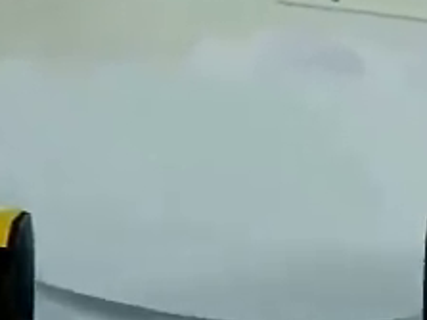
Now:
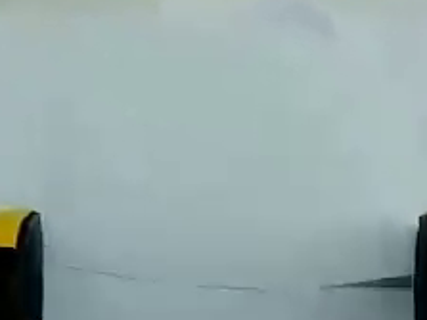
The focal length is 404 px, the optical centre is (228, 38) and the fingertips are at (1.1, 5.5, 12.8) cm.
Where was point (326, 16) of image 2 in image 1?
[349, 51]
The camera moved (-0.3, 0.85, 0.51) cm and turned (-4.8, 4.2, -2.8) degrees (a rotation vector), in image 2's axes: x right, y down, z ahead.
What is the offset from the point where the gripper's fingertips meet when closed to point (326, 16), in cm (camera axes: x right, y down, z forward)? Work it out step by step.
In image 1: (349, 51)
Lens distortion: too large to triangulate
Estimated depth: about 28.5 cm
Right of the camera = (x - centre x) * depth / focal length = (326 - 228) * 28.5 / 404 = 6.9 cm
Down from the camera = (y - centre y) * depth / focal length = (16 - 38) * 28.5 / 404 = -1.6 cm
Offset = (right, down, depth) - fingertips = (6.9, -1.6, 28.5) - (1.1, 5.5, 12.8) = (5.8, -7.1, 15.7) cm
If I closed now, would that point be between the fingertips? no
